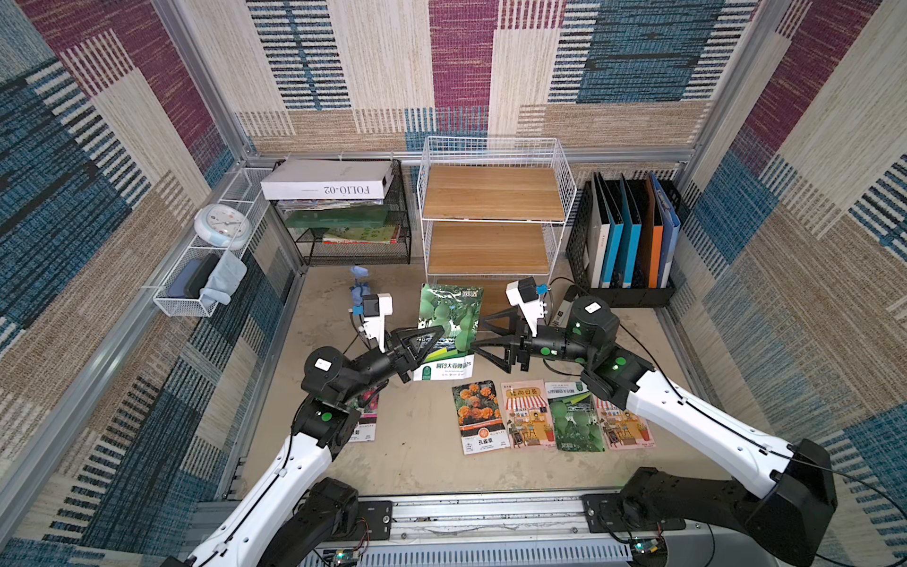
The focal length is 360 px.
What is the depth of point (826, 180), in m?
0.636
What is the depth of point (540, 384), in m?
0.947
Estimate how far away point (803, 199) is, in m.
0.680
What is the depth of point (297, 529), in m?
0.565
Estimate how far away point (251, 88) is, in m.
0.827
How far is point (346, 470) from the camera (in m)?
0.817
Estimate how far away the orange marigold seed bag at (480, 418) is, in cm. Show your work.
Real size: about 11.5 cm
Opposite edges: (458, 422), (503, 413)
Size in the image = sqrt((503 - 458)^2 + (422 - 413)^2) = 46 px
Distance = focal length * real size / size in the image = 360 * 11.5 / 46 = 90.0 cm
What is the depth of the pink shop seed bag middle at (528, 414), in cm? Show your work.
Real size: about 11.5 cm
Opposite edges: (505, 417), (550, 412)
Size in the image = sqrt((550 - 505)^2 + (417 - 412)^2) = 45 px
Distance = focal length * real size / size in the image = 360 * 11.5 / 45 = 92.0 cm
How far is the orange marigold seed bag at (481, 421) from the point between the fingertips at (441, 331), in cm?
35.8
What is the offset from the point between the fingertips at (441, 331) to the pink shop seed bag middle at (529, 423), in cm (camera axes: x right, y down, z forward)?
20.3, 25.0, 24.4
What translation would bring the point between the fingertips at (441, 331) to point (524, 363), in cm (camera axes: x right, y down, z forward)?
13.8, 4.7, -4.2
